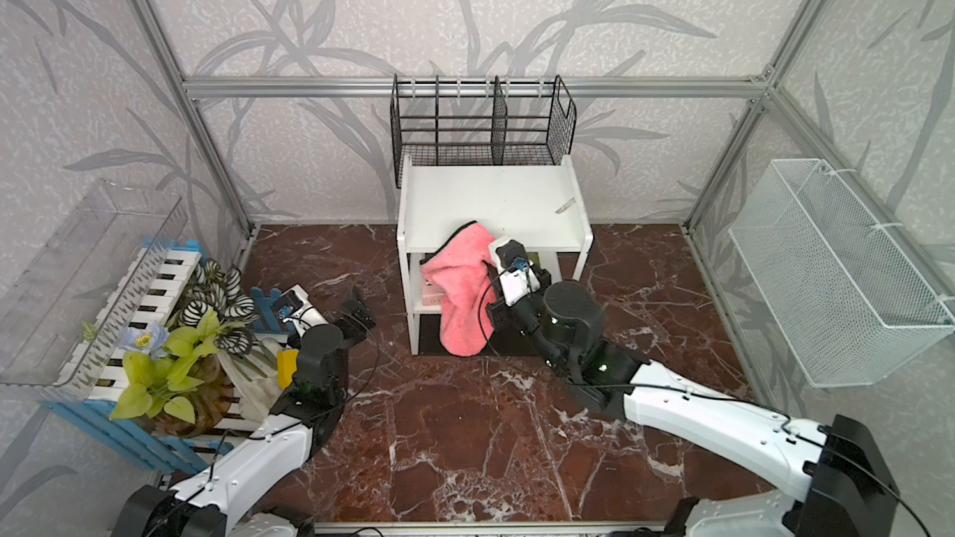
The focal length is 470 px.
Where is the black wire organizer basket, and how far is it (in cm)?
(512, 117), 104.1 cm
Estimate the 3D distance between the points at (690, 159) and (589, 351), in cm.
79.4
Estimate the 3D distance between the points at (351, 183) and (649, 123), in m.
0.719
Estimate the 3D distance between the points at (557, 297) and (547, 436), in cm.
43.5
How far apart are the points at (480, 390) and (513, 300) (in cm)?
36.2
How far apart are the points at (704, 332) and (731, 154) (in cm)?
41.3
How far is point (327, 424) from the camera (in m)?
0.638
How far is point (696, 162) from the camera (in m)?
1.139
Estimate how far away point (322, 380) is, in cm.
64.4
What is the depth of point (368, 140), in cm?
108.8
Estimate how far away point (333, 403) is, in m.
0.662
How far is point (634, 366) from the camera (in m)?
0.560
